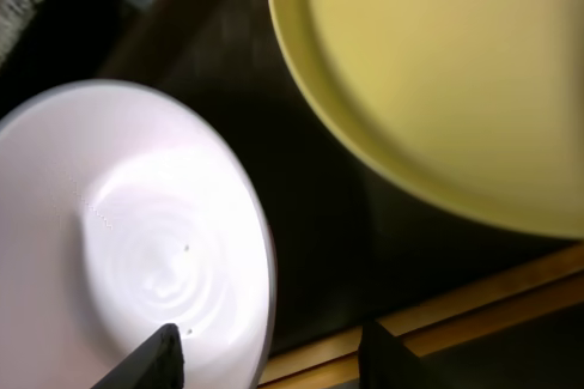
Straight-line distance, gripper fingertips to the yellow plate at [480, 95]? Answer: about 10.8 cm
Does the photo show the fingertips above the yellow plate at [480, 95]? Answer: no
